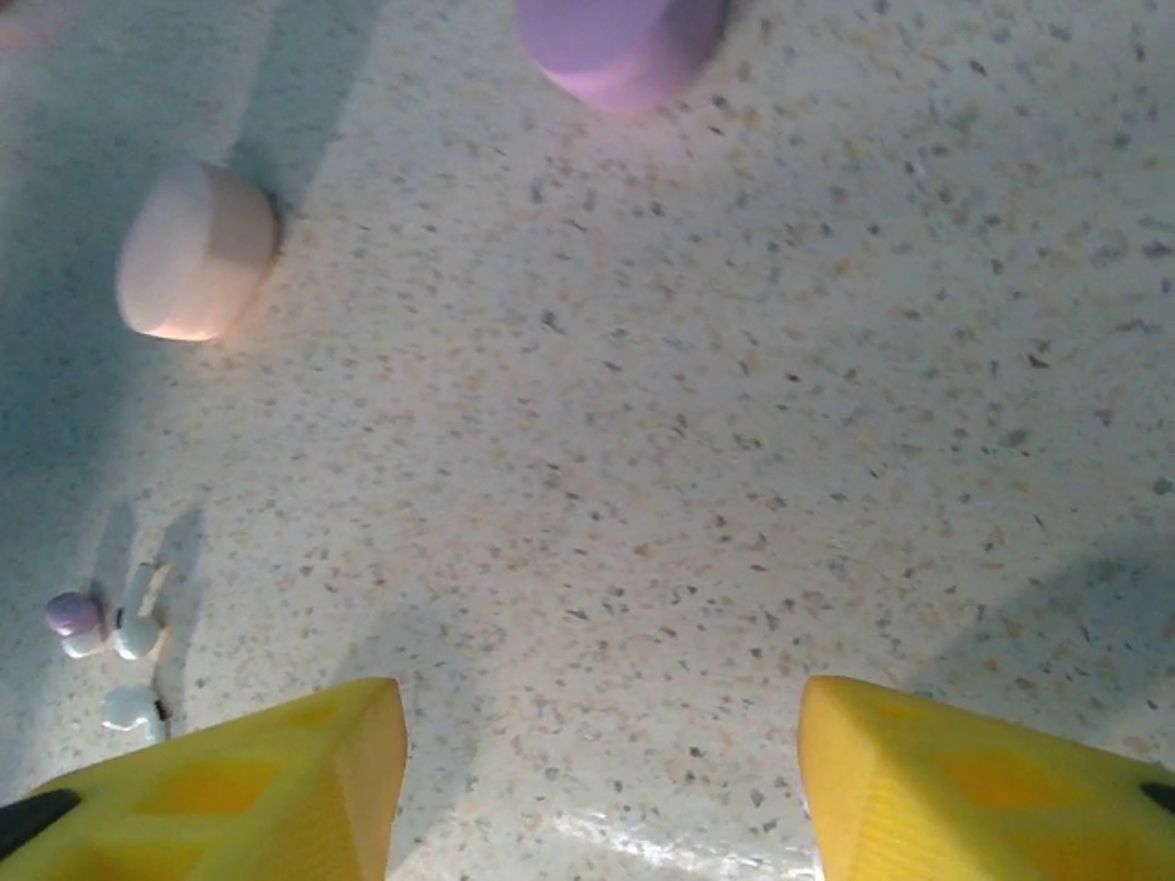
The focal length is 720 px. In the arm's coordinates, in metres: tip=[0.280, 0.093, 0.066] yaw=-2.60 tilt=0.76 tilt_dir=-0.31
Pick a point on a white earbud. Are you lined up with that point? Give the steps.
White earbud: at (133, 705)
Spot straight below the gripper: (752, 643)
Gap right in the image: about -0.221 m
Gap up in the image: about -0.042 m
Image right, in the arm's axes = (cos(yaw), sin(yaw)) = (cos(-2.60), sin(-2.60)) = (-0.857, -0.516)
Image up, in the arm's axes = (-sin(yaw), cos(yaw)) = (0.516, -0.857)
Move = gap right * image right + gap up * image up = -0.221 * (-0.857, -0.516) + (-0.042) * (0.516, -0.857) = (0.168, 0.150) m
New position = tip + move = (0.280, 0.093) + (0.168, 0.150) = (0.448, 0.243) m
Distance to move = sqrt(0.168^2 + 0.150^2) = 0.225 m
Lined up (within 0.02 m)? 0.225 >= 0.02, so no
